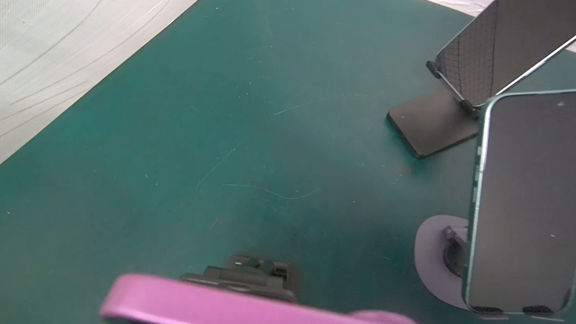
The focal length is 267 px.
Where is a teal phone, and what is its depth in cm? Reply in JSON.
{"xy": [532, 200], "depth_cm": 17.9}
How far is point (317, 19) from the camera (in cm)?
42.9
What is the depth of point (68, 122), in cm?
35.9
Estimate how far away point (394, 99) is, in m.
0.352
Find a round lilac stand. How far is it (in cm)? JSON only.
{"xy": [434, 259], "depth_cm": 26.2}
